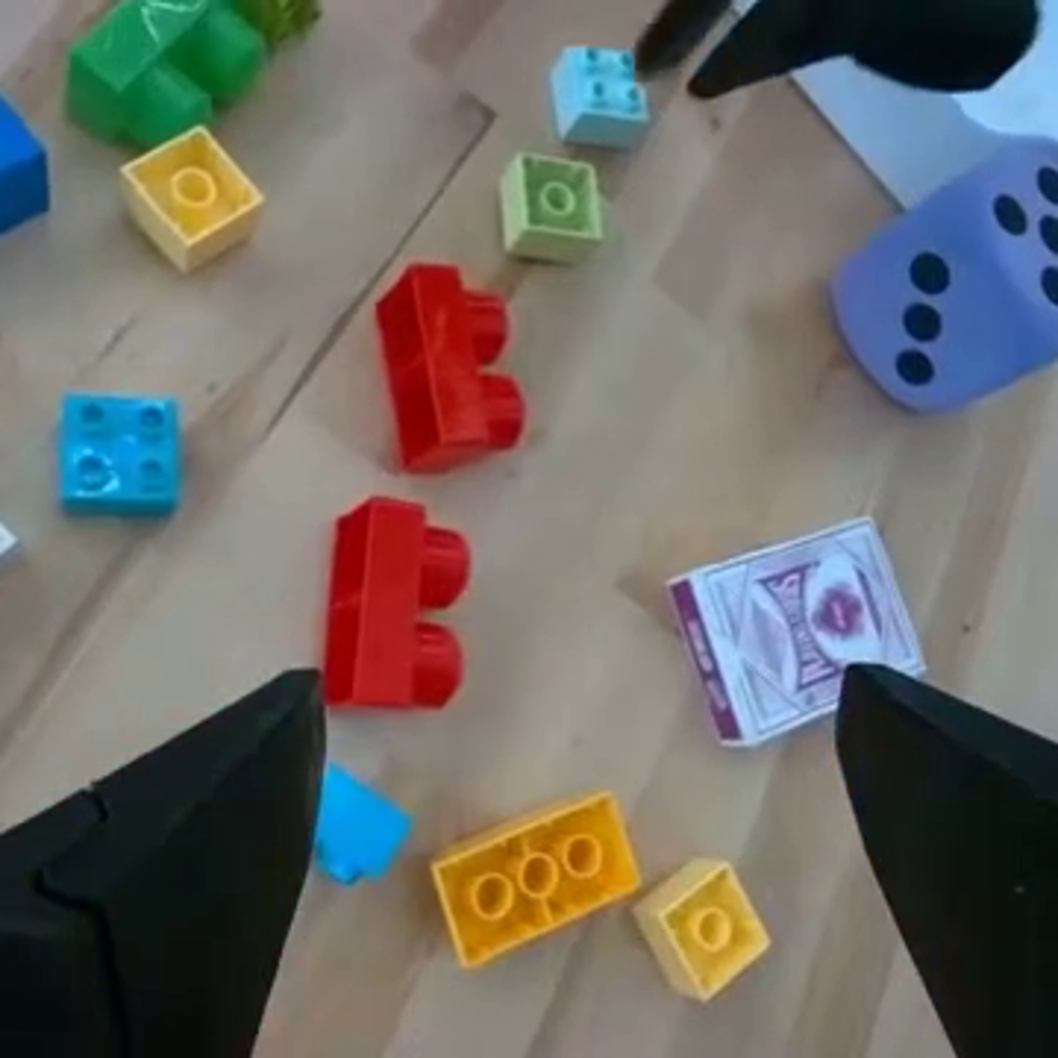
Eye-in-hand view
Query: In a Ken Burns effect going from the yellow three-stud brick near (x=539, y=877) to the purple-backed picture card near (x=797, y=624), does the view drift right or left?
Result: right
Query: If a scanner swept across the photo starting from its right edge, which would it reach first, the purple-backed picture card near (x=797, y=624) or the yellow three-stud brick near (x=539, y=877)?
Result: the purple-backed picture card
